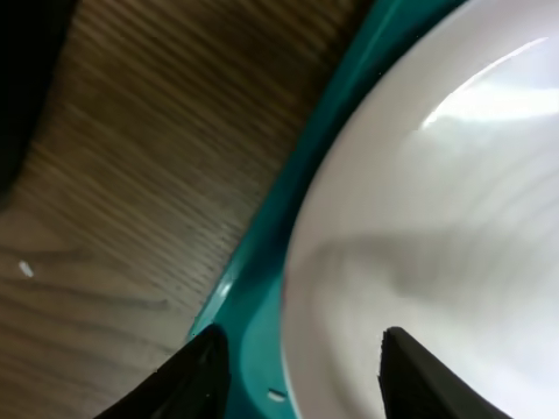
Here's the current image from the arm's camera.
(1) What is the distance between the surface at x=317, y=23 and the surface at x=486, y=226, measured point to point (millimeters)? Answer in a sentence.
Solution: The Euclidean distance from the surface at x=317, y=23 to the surface at x=486, y=226 measures 71 mm.
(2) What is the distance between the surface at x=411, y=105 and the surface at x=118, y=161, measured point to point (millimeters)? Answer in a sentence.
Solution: The Euclidean distance from the surface at x=411, y=105 to the surface at x=118, y=161 measures 89 mm.
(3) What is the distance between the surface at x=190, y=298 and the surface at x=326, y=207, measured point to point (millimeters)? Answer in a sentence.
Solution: The Euclidean distance from the surface at x=190, y=298 to the surface at x=326, y=207 measures 67 mm.
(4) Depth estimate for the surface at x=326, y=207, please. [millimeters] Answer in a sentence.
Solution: Judging by eye, the surface at x=326, y=207 is 90 mm from the camera.
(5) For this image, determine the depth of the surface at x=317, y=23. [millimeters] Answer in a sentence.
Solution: Relative to the camera, the surface at x=317, y=23 sits at a depth of 102 mm.
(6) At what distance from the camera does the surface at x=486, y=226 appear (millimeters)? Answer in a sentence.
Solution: From the viewpoint of this photo, the surface at x=486, y=226 is 94 mm away.
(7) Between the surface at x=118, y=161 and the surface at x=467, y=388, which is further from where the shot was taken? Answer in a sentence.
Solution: Of the surface at x=467, y=388 and the surface at x=118, y=161, the more remote from the camera is the surface at x=118, y=161.
